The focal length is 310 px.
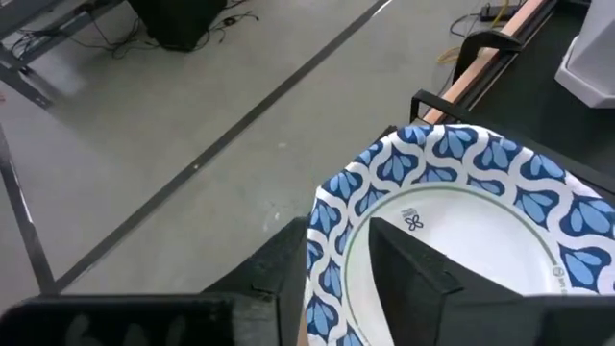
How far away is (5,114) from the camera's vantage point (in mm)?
2183

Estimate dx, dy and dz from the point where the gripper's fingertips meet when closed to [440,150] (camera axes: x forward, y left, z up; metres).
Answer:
(0.110, -0.082, 0.037)

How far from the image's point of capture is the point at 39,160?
1.86m

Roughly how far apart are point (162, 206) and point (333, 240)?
1476 mm

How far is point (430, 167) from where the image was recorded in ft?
0.74

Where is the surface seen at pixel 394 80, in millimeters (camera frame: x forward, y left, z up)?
(1577, -427, 486)

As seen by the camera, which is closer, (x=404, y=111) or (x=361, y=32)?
(x=404, y=111)

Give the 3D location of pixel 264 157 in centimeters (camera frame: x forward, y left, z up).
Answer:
(151.1, 22.0, 9.1)

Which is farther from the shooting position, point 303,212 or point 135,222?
point 135,222

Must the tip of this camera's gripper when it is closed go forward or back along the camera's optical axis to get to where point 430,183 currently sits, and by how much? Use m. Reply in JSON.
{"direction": "forward", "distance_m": 0.117}

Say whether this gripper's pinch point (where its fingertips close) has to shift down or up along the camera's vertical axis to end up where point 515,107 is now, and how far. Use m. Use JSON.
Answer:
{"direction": "up", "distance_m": 0.116}

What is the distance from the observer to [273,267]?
0.07 metres

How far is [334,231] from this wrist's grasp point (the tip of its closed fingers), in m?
0.12

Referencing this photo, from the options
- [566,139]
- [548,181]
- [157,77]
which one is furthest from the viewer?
[157,77]

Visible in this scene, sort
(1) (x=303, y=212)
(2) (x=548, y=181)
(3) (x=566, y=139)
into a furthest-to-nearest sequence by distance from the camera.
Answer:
(1) (x=303, y=212), (3) (x=566, y=139), (2) (x=548, y=181)

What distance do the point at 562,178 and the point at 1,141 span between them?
2880mm

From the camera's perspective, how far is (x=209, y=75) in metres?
1.90

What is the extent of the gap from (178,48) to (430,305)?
7.831 feet

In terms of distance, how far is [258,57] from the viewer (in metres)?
1.88

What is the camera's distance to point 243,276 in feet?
0.21

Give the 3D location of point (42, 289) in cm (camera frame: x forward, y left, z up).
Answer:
(142.0, 123.3, -52.4)

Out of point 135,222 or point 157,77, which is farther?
point 157,77

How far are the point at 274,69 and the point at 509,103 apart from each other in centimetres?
153.9

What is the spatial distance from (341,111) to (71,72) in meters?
2.08

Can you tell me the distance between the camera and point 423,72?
156.4 cm

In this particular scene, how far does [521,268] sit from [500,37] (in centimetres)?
40.2

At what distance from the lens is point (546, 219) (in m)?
0.19
